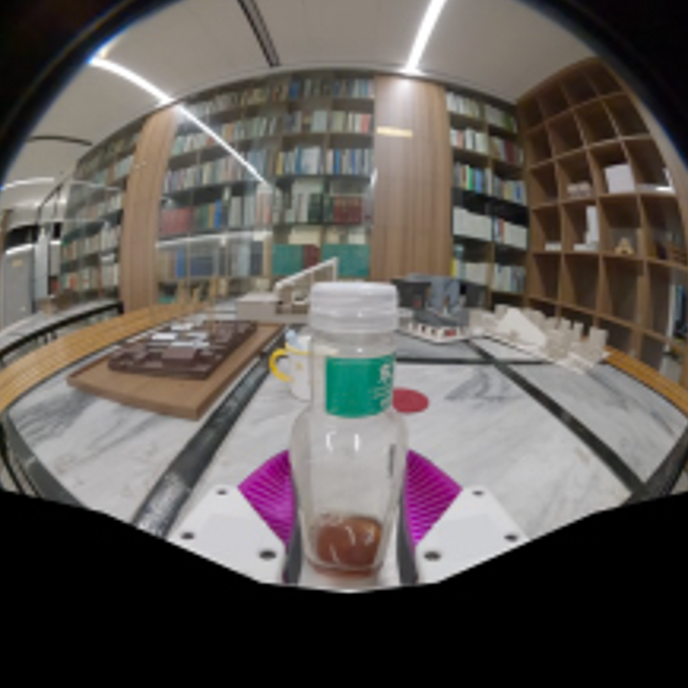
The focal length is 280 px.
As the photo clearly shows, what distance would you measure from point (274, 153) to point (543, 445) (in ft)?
9.330

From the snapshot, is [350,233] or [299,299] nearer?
[299,299]

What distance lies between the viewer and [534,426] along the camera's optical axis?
1.198 ft

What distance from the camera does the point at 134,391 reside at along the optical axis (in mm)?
387

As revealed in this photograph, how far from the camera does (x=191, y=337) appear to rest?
0.608 m

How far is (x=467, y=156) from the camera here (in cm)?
217.9

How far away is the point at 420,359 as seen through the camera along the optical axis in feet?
2.253

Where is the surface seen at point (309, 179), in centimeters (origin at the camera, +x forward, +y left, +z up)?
(223.8, 33.1, 152.9)

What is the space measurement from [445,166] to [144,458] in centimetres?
287.8

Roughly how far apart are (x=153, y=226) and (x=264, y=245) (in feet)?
4.693

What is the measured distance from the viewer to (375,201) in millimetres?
2240

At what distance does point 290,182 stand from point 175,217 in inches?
50.37

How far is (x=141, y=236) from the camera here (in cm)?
232.3

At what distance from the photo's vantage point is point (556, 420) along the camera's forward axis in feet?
1.223

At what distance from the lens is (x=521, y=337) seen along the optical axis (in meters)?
0.911

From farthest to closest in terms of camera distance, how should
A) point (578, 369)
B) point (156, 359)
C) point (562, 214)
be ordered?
point (562, 214) → point (578, 369) → point (156, 359)

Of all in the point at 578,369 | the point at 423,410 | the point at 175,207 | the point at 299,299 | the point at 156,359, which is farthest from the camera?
the point at 175,207

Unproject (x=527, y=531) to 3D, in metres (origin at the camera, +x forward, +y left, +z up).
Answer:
(0.175, -0.180, -0.186)

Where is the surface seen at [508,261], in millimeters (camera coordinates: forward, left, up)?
(2686, -1895, 949)

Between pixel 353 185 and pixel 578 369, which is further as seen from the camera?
pixel 353 185

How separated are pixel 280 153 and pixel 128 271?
7.154 ft

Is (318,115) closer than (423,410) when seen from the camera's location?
No

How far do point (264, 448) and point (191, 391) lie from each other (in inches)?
7.51
